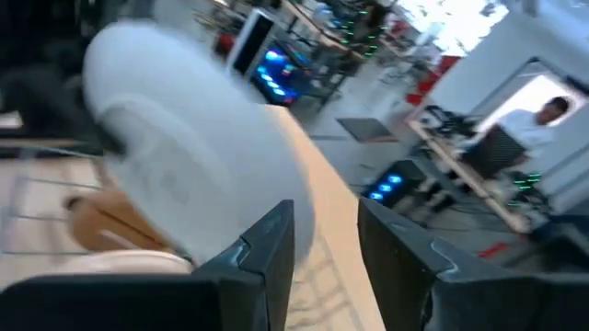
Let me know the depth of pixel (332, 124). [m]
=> Close to 3.53 meters.
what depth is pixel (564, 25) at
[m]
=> Estimated at 3.66 meters.
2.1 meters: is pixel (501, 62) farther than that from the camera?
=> Yes.
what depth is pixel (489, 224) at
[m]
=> Maybe 2.59 meters.
